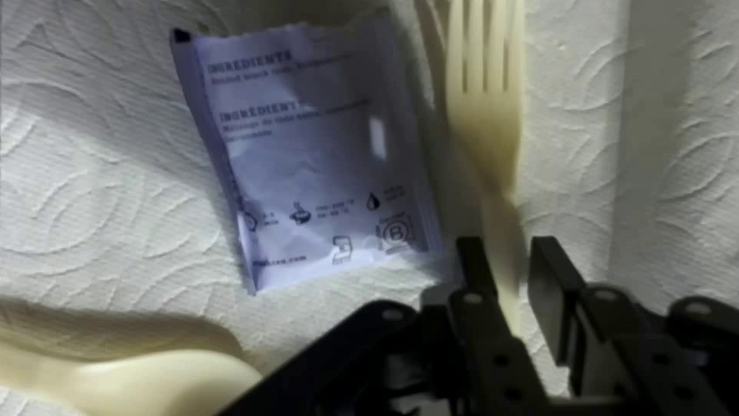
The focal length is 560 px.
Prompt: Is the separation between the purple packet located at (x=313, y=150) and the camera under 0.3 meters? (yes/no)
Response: Yes

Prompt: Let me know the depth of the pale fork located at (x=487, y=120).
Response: 0.158 meters

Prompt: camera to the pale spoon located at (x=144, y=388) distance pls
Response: 0.160 meters

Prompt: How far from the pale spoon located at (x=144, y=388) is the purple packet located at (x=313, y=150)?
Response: 0.081 meters

